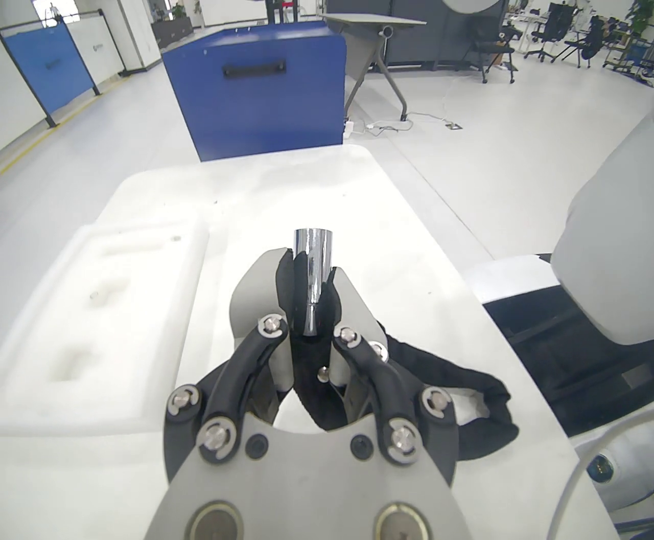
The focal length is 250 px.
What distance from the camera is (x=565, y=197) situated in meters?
1.476

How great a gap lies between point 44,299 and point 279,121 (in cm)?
58.9

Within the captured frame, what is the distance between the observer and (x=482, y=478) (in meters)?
0.187

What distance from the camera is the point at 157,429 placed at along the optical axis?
0.220m

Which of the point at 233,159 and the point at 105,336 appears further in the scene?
the point at 233,159

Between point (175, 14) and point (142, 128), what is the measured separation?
507.3cm

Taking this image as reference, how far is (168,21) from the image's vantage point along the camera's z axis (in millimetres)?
4841

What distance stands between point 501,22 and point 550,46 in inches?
100.99

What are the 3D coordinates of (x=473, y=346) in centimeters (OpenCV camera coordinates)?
(17.7, 7.9, 26.4)

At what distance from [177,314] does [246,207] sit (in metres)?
0.253

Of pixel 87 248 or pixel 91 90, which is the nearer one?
pixel 87 248

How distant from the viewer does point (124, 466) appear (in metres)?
0.205

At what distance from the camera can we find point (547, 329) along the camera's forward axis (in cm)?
55.8

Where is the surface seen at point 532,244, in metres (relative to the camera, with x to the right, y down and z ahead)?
(1.151, -0.156, 1.227)

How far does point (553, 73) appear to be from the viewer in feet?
11.865

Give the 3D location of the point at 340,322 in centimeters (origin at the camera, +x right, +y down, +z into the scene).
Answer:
(1.1, 1.9, 9.7)

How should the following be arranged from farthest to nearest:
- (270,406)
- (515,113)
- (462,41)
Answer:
(462,41)
(515,113)
(270,406)

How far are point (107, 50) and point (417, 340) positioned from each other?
6.680 meters

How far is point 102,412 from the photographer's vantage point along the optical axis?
0.668 ft

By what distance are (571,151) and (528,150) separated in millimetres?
400

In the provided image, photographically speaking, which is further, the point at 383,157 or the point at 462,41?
the point at 462,41

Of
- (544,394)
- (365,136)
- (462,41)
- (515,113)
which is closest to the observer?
(544,394)

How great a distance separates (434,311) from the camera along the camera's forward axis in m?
0.295
